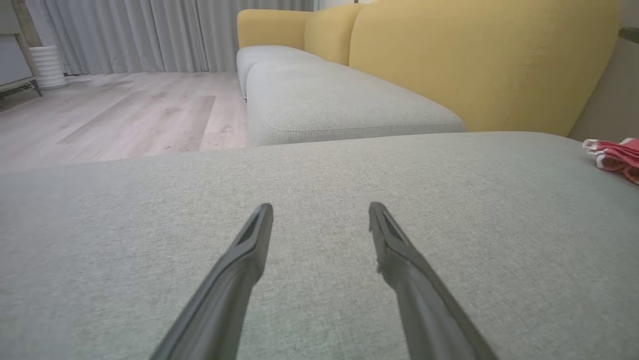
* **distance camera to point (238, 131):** 139.5 cm.
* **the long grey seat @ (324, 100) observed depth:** 61.8 cm.
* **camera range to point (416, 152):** 32.7 cm.
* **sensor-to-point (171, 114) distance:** 162.0 cm.
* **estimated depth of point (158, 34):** 279.0 cm.
